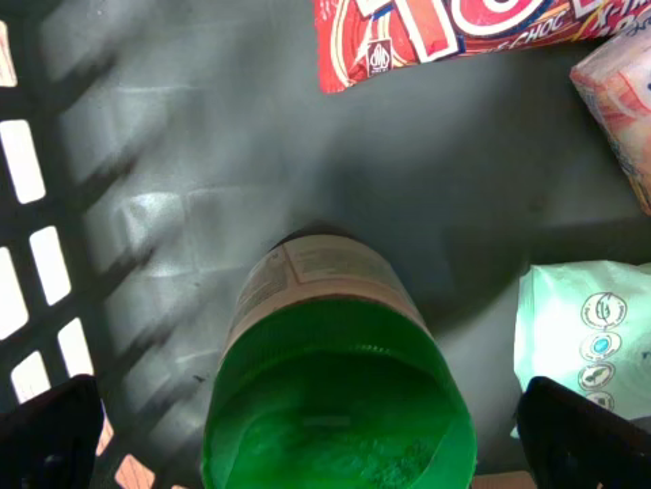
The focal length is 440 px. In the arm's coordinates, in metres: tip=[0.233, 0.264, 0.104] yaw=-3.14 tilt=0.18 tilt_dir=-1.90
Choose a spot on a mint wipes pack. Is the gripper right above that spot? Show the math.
Mint wipes pack: pixel (627, 328)
Spot straight below the gripper: (302, 400)
Offset right in the image: about 0.121 m
Offset up in the image: about -0.014 m (measured parallel to the ground, though from here the point appears above the landing spot)
Image right, in the arm's axes = (cos(yaw), sin(yaw)) = (cos(-3.14), sin(-3.14)) = (-1.000, -0.002)
Image up, in the arm's axes = (-sin(yaw), cos(yaw)) = (0.002, -1.000)
Move = offset right * image right + offset up * image up = 0.121 * (-1.000, -0.002) + (-0.014) * (0.002, -1.000) = (-0.121, 0.014) m
Goal = tip + move = (0.233, 0.264) + (-0.121, 0.014) = (0.112, 0.278) m
Distance to move = sqrt((-0.121)^2 + 0.014^2) = 0.122 m
Lined up (within 0.02 m)? 0.122 >= 0.02, so no
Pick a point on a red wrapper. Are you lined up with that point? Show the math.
Red wrapper: pixel (380, 35)
Spot straight below the gripper: (302, 400)
Offset right in the image: about 0.027 m
Offset up in the image: about 0.083 m
Image right, in the arm's axes = (cos(yaw), sin(yaw)) = (cos(-3.14), sin(-3.14)) = (-1.000, -0.002)
Image up, in the arm's axes = (-sin(yaw), cos(yaw)) = (0.002, -1.000)
Move = offset right * image right + offset up * image up = 0.027 * (-1.000, -0.002) + 0.083 * (0.002, -1.000) = (-0.027, -0.083) m
Goal = tip + move = (0.233, 0.264) + (-0.027, -0.083) = (0.206, 0.181) m
Distance to move = sqrt((-0.027)^2 + (-0.083)^2) = 0.087 m
Lined up (within 0.02 m)? 0.087 >= 0.02, so no
